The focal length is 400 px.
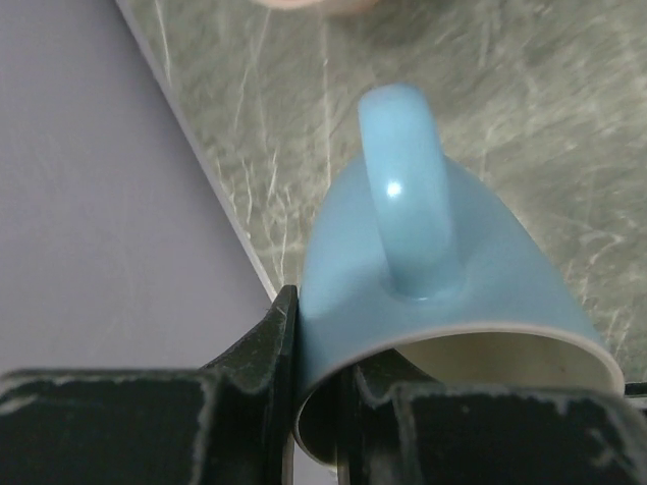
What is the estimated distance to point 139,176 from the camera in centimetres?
31.2

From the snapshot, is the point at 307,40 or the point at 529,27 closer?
the point at 529,27

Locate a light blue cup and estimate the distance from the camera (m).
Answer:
(426,264), 0.077 m

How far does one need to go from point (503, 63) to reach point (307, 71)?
0.408 feet

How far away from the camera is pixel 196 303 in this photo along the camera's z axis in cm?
33.0

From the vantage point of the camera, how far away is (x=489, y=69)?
0.780 ft

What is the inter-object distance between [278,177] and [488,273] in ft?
0.81

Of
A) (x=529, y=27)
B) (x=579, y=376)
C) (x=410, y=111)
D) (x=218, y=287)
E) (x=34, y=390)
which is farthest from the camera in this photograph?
(x=218, y=287)

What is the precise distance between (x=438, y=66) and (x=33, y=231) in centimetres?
26.6

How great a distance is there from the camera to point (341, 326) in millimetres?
86

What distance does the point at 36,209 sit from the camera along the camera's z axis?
24.0 centimetres

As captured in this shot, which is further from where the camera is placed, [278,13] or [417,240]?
[278,13]

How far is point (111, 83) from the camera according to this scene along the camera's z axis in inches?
12.21

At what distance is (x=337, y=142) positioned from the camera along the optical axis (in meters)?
0.29

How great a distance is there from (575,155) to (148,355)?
311 mm

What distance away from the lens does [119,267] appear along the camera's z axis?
0.28 metres

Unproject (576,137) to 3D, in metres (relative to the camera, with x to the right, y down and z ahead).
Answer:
(0.151, -0.063, 0.238)

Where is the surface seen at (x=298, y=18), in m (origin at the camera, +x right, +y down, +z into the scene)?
(-0.017, -0.147, 0.260)
